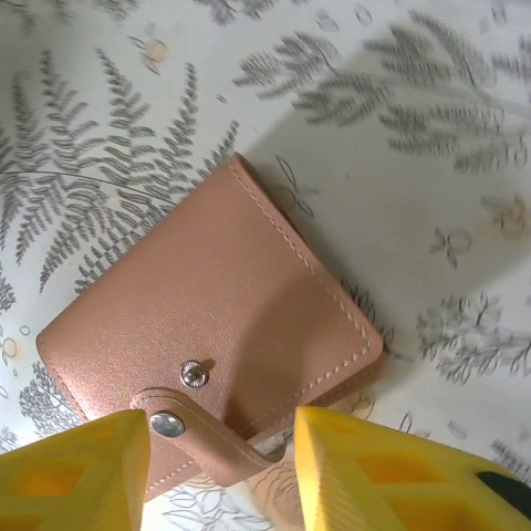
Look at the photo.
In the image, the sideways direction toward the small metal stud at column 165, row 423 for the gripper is left.
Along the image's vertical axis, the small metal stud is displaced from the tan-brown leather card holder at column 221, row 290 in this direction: down.
